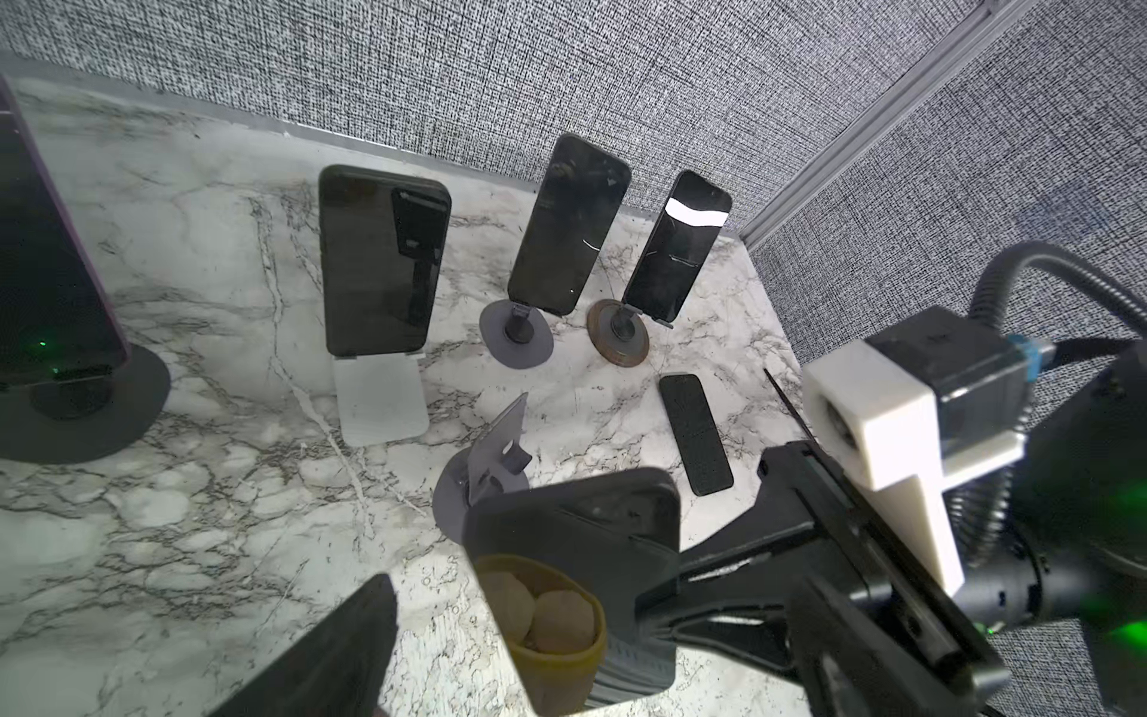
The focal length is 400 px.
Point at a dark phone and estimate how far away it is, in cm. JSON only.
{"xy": [699, 205], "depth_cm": 43.0}
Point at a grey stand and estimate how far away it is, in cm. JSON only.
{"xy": [515, 330], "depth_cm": 44.2}
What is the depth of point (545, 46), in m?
0.459
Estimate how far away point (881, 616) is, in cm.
14.5
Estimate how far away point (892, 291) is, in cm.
67.0
